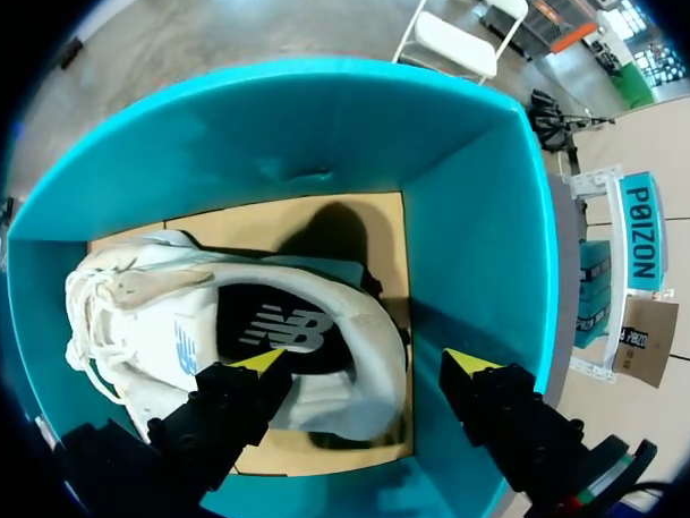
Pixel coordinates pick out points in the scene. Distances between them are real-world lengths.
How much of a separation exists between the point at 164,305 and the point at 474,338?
158 millimetres

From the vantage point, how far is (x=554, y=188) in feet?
0.769

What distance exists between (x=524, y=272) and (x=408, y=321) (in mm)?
132

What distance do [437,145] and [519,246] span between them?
61 mm

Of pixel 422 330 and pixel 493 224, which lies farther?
pixel 422 330

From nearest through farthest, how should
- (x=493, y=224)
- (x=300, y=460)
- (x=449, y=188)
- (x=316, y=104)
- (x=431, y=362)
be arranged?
(x=316, y=104) < (x=493, y=224) < (x=449, y=188) < (x=431, y=362) < (x=300, y=460)

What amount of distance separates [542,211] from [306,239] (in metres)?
0.156

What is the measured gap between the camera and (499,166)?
3.09 inches

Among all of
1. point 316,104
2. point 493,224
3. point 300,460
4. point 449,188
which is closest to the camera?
point 316,104

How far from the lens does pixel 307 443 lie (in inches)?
7.19

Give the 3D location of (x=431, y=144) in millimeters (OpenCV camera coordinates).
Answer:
(40, -55, 100)

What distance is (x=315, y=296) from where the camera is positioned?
0.094 m

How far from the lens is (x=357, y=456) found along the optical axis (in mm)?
188

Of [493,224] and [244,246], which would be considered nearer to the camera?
[493,224]

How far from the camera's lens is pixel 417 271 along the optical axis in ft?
0.580

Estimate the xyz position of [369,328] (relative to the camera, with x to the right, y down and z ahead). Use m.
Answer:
(0.009, 0.025, 0.082)

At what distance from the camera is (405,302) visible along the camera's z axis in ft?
0.637

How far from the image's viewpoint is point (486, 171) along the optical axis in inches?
3.44

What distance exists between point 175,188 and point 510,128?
6.67 inches

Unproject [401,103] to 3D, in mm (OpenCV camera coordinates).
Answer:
(18, -53, 67)

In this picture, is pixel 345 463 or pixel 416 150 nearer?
pixel 416 150

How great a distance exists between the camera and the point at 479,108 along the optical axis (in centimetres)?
6.3

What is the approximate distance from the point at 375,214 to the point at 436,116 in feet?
0.388
